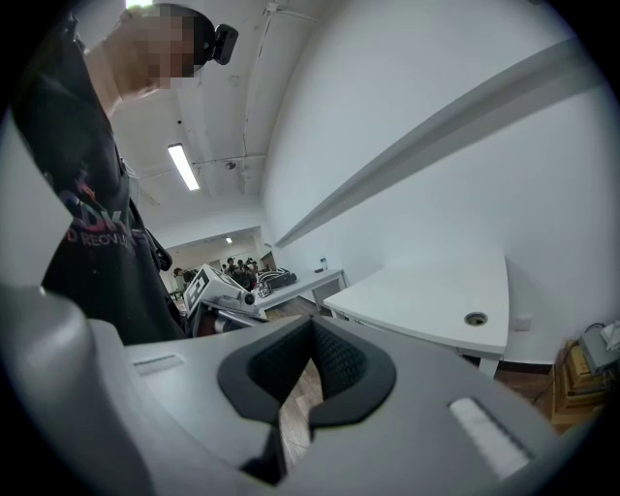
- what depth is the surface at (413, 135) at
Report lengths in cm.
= 56.0
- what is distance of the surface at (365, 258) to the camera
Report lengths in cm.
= 124.3
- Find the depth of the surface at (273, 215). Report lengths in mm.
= 2964
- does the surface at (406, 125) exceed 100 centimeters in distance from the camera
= No.
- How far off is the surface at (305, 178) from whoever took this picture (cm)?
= 152.4
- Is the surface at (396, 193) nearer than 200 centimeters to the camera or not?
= Yes.
